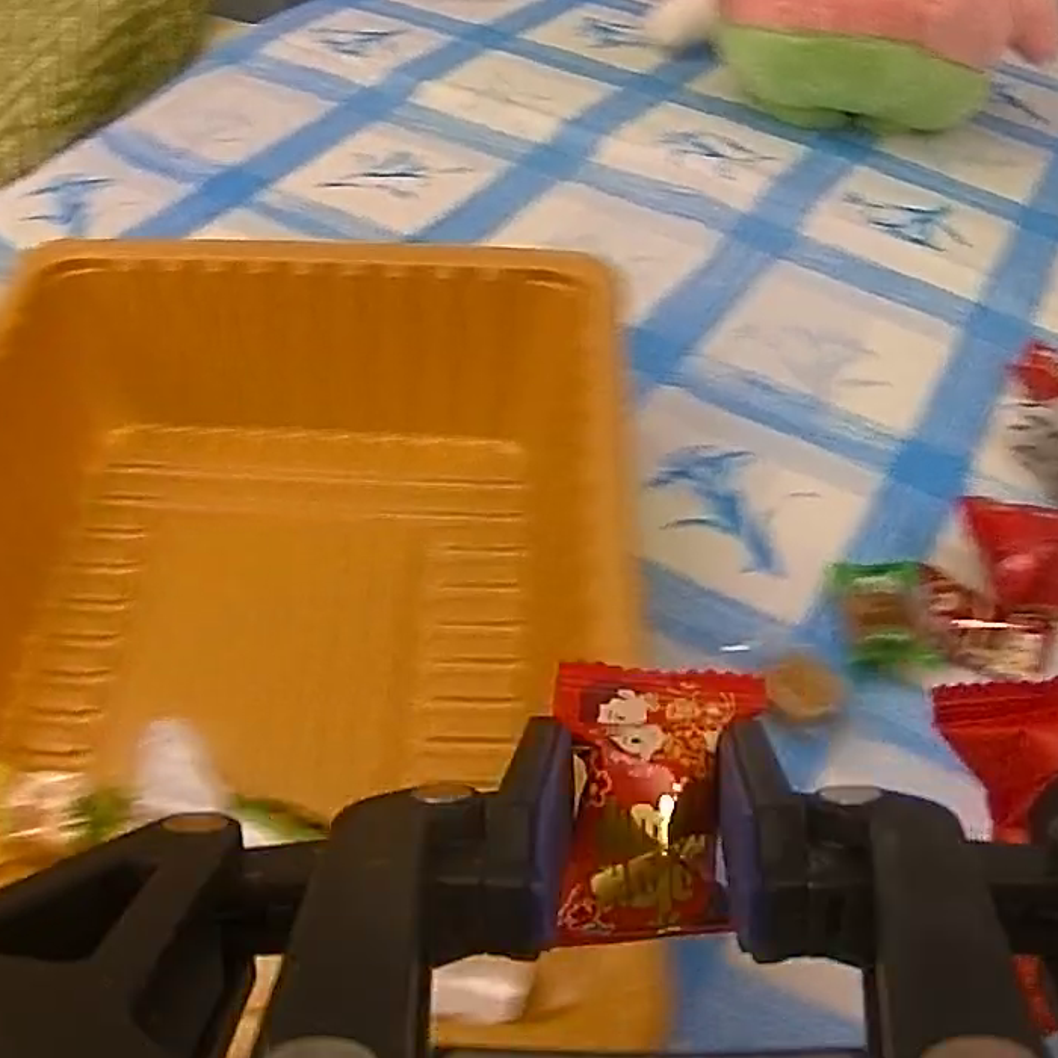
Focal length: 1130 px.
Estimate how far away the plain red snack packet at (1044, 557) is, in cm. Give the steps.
Physical size ~ 3.4 cm
Endpoints: (1033, 610), (1055, 509)
Size in the image = sqrt((1055 - 1033)**2 + (610 - 509)**2) = 103 px
Distance from the camera = focal length * physical size / size in the image = 1130 * 3.4 / 103 = 37.3 cm
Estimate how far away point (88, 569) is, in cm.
33.7
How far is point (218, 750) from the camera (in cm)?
29.8
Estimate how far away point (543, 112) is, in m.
0.590
